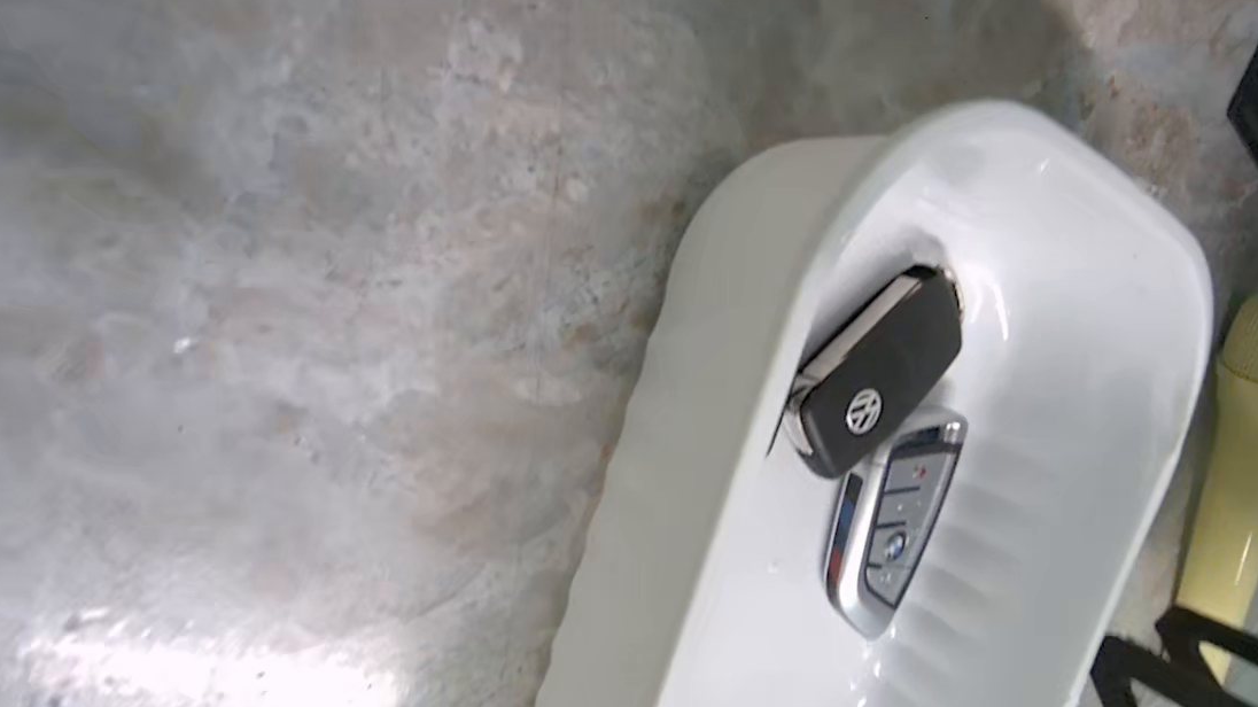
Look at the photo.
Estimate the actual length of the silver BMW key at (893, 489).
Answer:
69 mm
